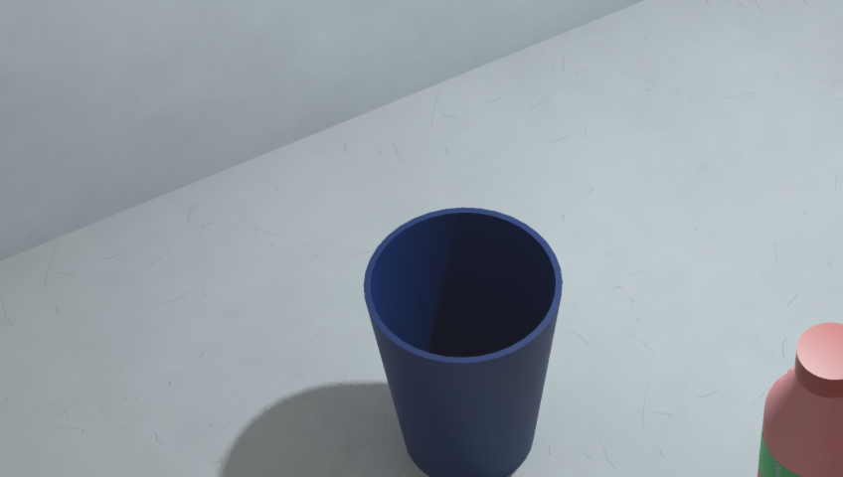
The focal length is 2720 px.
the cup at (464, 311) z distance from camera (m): 1.27
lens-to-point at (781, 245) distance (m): 1.36
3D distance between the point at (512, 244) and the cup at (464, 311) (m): 0.05
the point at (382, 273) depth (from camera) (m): 1.22
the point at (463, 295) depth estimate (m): 1.26
